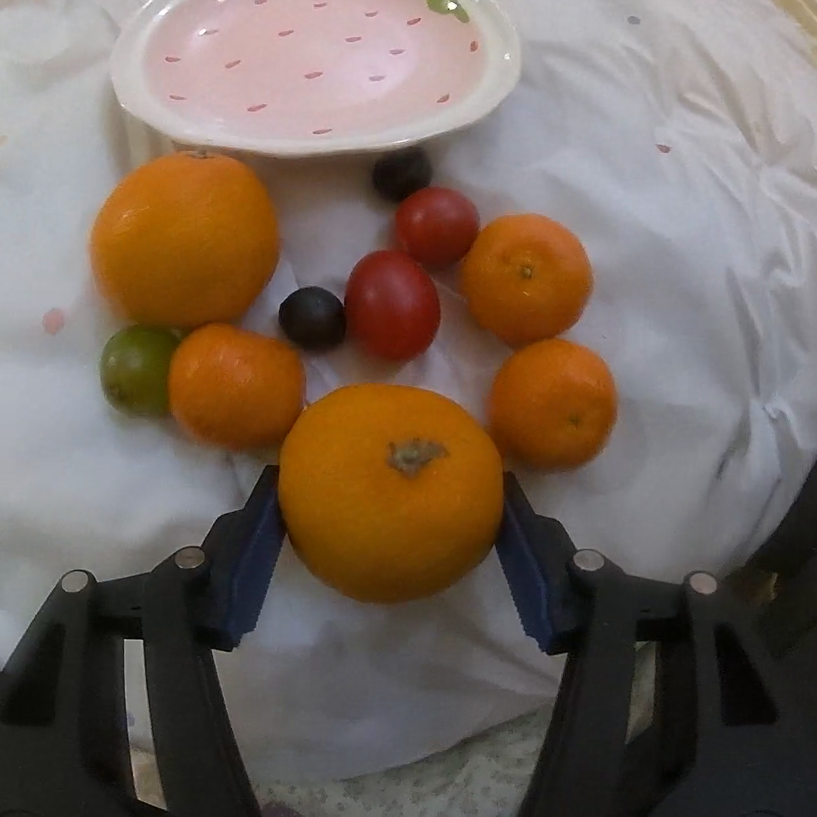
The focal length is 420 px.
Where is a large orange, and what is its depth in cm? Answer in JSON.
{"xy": [391, 477], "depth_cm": 8.5}
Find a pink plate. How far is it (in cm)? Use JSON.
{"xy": [301, 48], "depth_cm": 16.1}
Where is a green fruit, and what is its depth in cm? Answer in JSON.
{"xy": [136, 358], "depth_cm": 10.9}
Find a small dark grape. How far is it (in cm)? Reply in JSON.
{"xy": [402, 173], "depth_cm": 14.7}
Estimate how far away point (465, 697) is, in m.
0.121
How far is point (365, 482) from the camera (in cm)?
8.4
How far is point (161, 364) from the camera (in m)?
0.112
